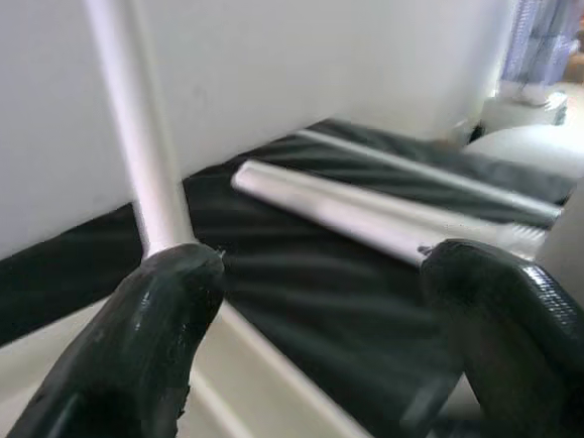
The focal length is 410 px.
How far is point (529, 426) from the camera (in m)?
0.07
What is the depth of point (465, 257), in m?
0.08
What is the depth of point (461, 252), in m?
0.09
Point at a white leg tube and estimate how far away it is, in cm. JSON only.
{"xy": [128, 73], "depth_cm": 23.2}
